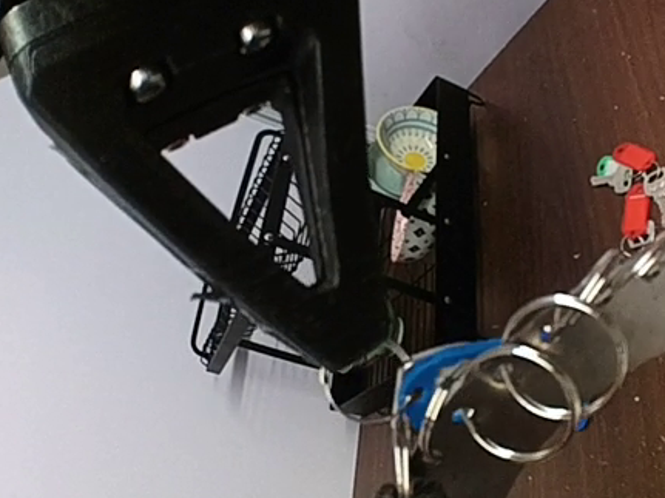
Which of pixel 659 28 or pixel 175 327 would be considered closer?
pixel 659 28

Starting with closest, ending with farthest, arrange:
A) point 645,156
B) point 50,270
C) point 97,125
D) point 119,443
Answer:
point 97,125
point 645,156
point 119,443
point 50,270

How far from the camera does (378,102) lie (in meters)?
0.924

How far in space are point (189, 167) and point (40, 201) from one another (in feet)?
0.842

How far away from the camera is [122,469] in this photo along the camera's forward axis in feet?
2.041

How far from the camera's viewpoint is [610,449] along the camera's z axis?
31.4cm

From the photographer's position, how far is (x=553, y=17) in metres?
0.573

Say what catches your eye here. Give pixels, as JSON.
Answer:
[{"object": "blue tag", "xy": [429, 369]}, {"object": "keyring", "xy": [553, 375]}]

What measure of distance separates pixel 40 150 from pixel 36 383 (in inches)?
14.70

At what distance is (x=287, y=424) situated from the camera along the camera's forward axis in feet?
2.374

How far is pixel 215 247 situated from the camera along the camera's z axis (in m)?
0.088

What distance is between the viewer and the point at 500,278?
521 mm

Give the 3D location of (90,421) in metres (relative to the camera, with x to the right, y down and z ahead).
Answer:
(-0.335, 0.232, 0.636)

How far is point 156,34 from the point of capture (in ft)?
0.258

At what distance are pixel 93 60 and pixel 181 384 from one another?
2.250 ft

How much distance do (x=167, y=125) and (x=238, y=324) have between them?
0.418 m

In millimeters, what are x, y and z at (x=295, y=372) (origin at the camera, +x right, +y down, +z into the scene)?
(-57, 183, 761)

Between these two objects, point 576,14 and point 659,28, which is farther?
point 576,14
